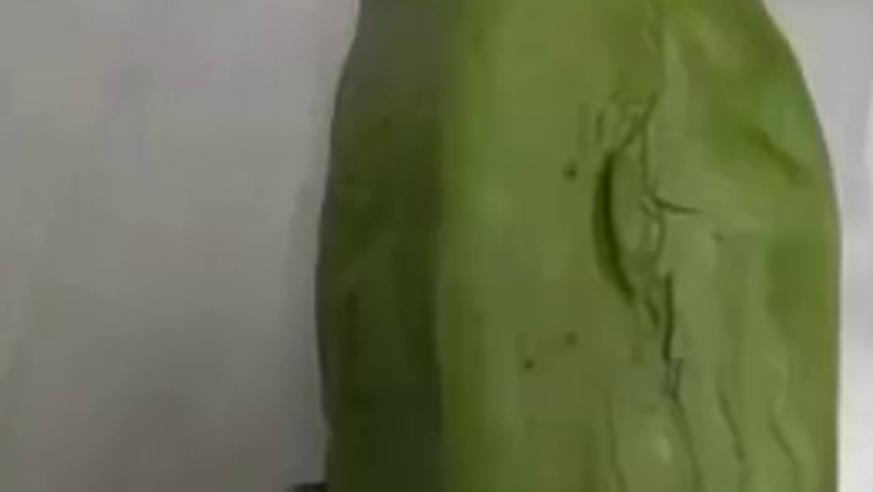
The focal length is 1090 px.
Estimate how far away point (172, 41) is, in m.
0.160
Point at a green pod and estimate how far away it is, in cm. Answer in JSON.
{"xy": [583, 413], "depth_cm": 7.9}
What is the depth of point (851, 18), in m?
0.161
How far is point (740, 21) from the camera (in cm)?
8.7
